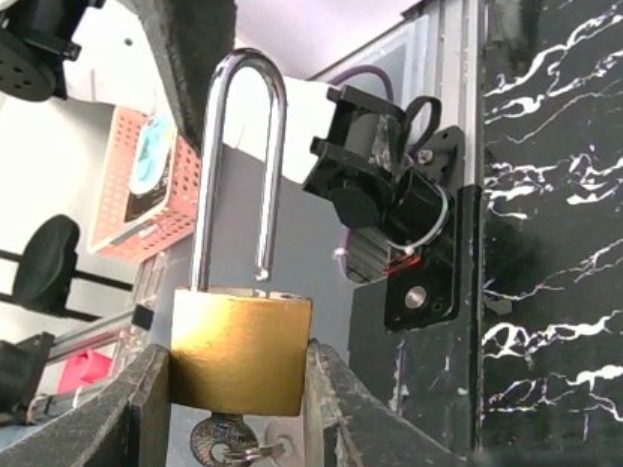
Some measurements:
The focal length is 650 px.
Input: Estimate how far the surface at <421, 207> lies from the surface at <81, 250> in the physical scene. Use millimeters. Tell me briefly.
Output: Roughly 2127 mm.
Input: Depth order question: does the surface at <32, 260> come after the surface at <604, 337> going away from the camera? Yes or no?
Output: Yes.
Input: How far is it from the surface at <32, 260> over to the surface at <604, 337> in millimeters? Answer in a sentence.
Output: My estimate is 1819 mm.
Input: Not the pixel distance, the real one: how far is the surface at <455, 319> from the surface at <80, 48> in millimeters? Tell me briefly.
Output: Estimated: 341 mm.
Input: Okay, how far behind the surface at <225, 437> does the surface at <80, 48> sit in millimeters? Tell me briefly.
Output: Looks like 300 mm.
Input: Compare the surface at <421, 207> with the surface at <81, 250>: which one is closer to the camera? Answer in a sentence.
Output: That would be the surface at <421, 207>.
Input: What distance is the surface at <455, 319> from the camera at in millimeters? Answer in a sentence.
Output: I'd estimate 516 mm.
